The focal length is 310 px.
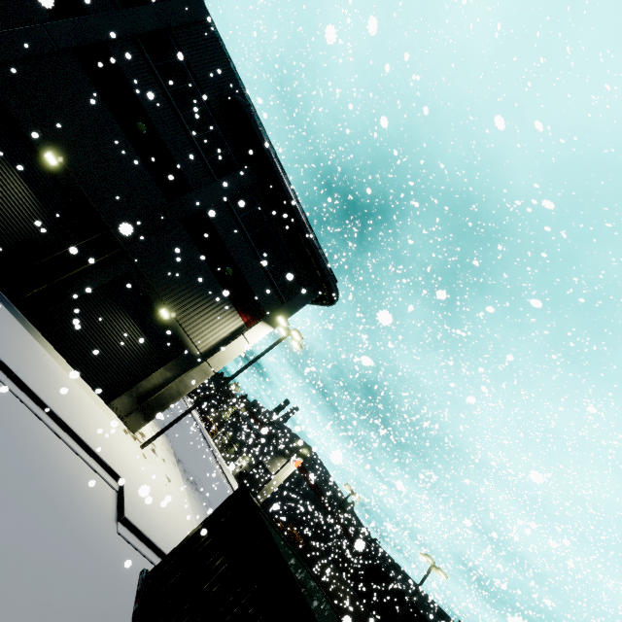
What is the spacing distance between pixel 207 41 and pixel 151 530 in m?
22.3

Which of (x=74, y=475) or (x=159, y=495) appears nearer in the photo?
(x=74, y=475)

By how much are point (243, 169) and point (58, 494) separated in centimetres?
1624

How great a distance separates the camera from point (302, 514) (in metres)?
45.5

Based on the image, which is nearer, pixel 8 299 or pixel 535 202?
pixel 535 202

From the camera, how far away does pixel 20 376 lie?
9.42 metres

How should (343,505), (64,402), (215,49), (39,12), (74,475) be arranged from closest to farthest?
(74,475) < (64,402) < (39,12) < (215,49) < (343,505)

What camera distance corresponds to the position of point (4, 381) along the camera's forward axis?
29.2 feet

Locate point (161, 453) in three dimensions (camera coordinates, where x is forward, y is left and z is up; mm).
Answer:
(18359, 8807, -8405)

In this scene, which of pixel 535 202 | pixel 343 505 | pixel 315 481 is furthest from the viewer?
pixel 343 505

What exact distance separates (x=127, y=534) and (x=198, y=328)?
9.90 metres

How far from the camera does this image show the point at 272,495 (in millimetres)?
42375

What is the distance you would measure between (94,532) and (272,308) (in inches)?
524

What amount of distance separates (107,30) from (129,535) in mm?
20243

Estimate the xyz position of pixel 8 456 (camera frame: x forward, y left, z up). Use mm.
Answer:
(7094, 6905, -3314)

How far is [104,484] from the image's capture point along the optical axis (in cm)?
1023

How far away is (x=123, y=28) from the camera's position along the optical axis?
14.3 metres

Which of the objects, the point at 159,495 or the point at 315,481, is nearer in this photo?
the point at 159,495

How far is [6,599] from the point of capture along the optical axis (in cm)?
487

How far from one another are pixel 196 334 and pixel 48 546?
11.5 m

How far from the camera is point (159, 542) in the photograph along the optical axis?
10117 mm

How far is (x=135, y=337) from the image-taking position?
16.0 meters

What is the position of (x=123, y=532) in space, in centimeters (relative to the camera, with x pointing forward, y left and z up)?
(913, 549, -649)
